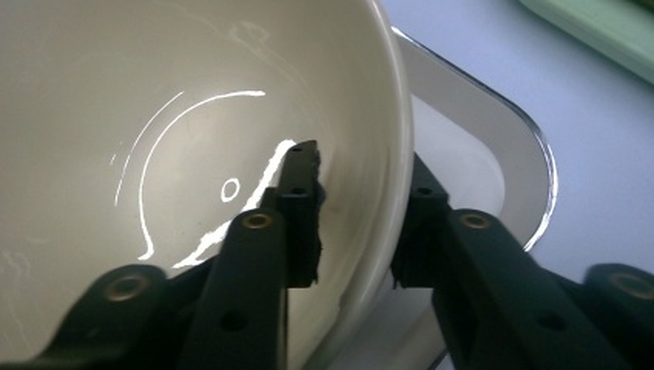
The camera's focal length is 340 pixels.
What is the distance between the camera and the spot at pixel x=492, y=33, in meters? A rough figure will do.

0.13

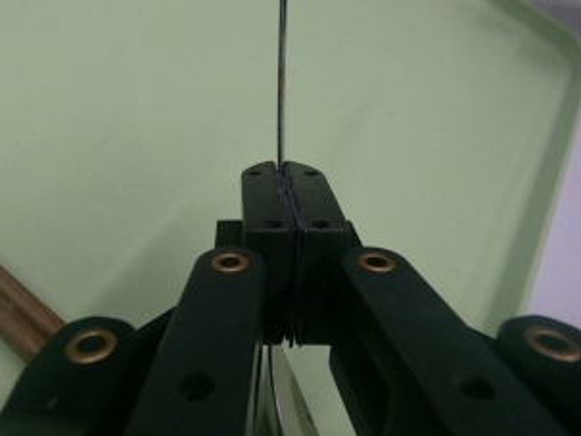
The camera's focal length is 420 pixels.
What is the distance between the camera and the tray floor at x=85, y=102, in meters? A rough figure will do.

0.15

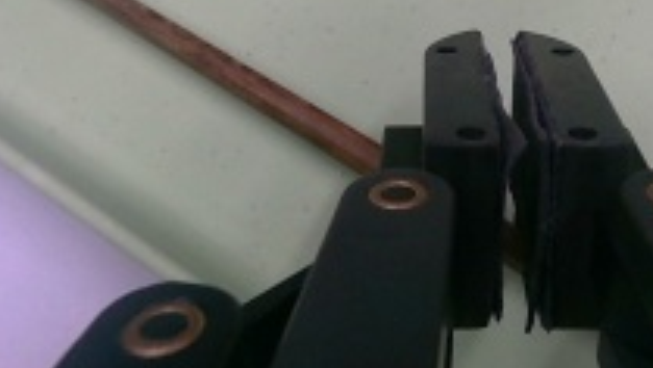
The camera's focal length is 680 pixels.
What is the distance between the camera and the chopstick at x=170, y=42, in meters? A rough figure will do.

0.13

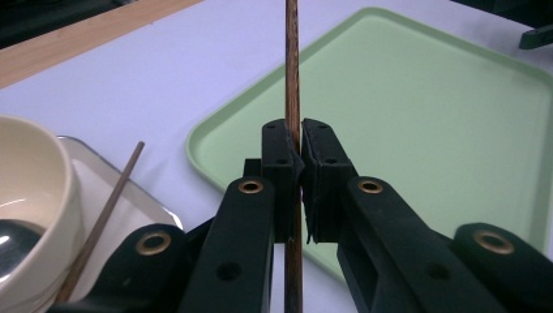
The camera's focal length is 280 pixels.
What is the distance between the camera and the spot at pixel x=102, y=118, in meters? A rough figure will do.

0.25

